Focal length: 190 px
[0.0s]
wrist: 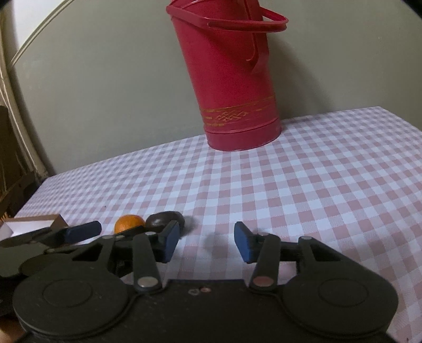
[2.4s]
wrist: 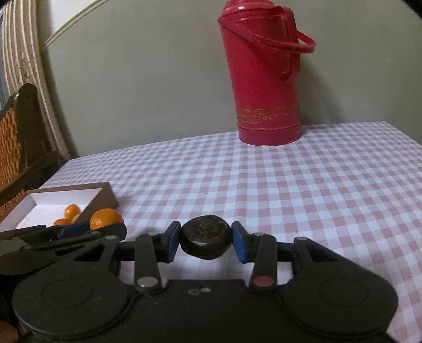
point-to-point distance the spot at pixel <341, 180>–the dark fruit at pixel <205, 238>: 23.6 cm
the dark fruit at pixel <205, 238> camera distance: 12.1 cm
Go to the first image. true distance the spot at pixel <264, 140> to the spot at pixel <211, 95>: 11.8 cm
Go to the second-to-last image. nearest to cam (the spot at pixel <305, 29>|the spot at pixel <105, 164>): the spot at pixel <305, 29>
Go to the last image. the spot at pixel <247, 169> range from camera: 32.3 cm
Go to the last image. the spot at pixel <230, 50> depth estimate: 33.3 cm
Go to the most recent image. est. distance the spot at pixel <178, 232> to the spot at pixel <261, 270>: 7.3 cm
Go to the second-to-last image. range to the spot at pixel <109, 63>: 39.9 cm
